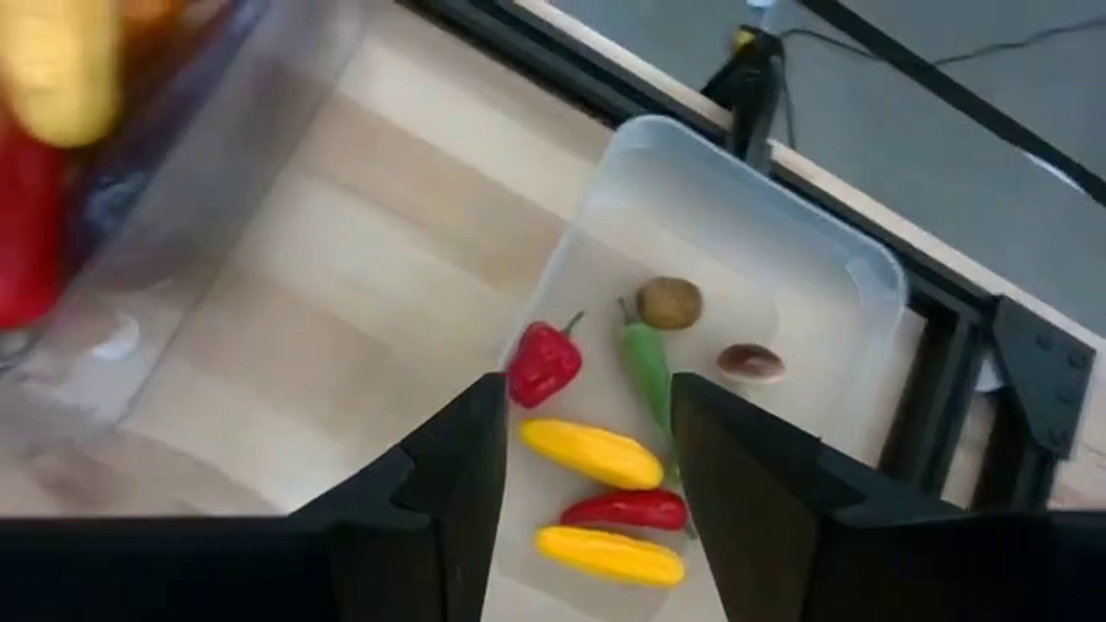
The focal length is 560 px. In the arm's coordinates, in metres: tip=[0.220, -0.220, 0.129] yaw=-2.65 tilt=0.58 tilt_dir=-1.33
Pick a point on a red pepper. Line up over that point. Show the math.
Red pepper: pixel (543, 360)
Spot straight below the gripper: (527, 410)
Gap right in the picture ≈ 0.005 m
Gap up in the picture ≈ 0.020 m
Picture right, in the arm's axes = (cos(yaw), sin(yaw)) = (cos(-2.65), sin(-2.65)) = (-0.882, -0.472)
Picture up, in the arm's axes = (-sin(yaw), cos(yaw)) = (0.472, -0.882)
Move = gap right × picture right + gap up × picture up = 0.005 × (-0.882, -0.472) + 0.020 × (0.472, -0.882) = (0.005, -0.020) m
Goal = tip + move = (0.220, -0.220) + (0.005, -0.020) = (0.225, -0.240) m
Length of the move = √(0.005² + (-0.020)²) = 0.021 m
Lined up before the move (within 0.02 m)? 0.021 ≥ 0.02, so no
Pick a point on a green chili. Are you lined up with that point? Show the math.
Green chili: pixel (645, 367)
Spot straight below the gripper: (527, 410)
Gap right in the picture ≈ 0.051 m
Gap up in the picture ≈ 0.019 m
Picture right, in the arm's axes = (cos(yaw), sin(yaw)) = (cos(-2.65), sin(-2.65)) = (-0.882, -0.472)
Picture up, in the arm's axes = (-sin(yaw), cos(yaw)) = (0.472, -0.882)
Move = gap right × picture right + gap up × picture up = 0.051 × (-0.882, -0.472) + 0.019 × (0.472, -0.882) = (-0.036, -0.041) m
Goal = tip + move = (0.220, -0.220) + (-0.036, -0.041) = (0.184, -0.261) m
Length of the move = √((-0.036)² + (-0.041)²) = 0.055 m
Lined up (within 0.02 m)? 0.055 ≥ 0.02, so no
